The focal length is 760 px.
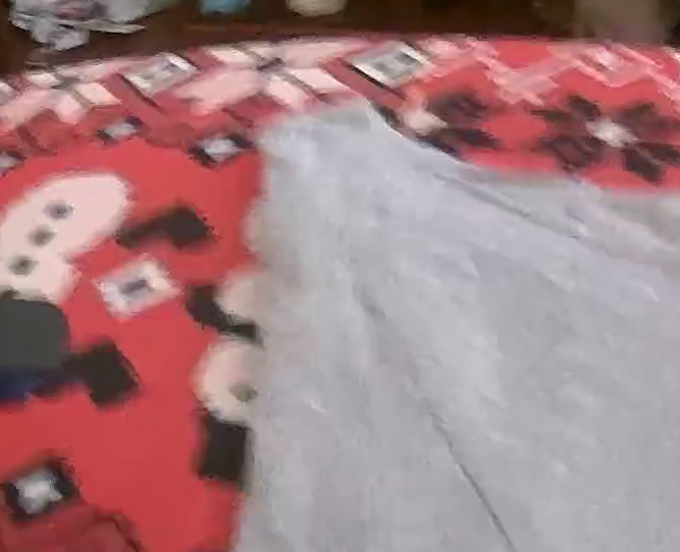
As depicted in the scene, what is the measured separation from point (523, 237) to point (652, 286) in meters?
0.045

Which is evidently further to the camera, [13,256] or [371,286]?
[13,256]

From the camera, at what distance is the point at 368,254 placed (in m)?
0.238

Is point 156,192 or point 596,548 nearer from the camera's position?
point 596,548

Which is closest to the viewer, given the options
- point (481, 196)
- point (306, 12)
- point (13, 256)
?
point (481, 196)

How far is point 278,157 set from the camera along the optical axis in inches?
11.39

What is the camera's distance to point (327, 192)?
26.2 cm

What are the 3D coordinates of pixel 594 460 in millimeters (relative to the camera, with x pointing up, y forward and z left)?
(-46, 189, -68)

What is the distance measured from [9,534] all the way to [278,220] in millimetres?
139

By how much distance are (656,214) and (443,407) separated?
110mm

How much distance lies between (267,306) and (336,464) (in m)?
0.065

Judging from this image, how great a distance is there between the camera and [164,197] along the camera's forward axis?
32.3 cm

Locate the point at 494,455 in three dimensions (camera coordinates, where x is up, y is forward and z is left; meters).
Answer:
(-0.047, 0.196, -0.042)

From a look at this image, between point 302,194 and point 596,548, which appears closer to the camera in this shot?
point 596,548

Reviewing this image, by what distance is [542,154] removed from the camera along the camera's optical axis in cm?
30.2

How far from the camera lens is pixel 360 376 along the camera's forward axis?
21.6 cm

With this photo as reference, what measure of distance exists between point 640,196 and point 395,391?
122 millimetres

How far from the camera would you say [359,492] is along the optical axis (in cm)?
19.6

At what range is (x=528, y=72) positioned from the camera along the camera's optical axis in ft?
1.147

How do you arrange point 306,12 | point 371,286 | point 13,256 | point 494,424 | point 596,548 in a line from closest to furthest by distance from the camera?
point 596,548 → point 494,424 → point 371,286 → point 13,256 → point 306,12

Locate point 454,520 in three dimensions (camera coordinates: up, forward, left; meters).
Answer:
(-0.062, 0.186, -0.030)

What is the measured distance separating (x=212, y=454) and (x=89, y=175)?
0.604ft

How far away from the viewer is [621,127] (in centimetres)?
30.9
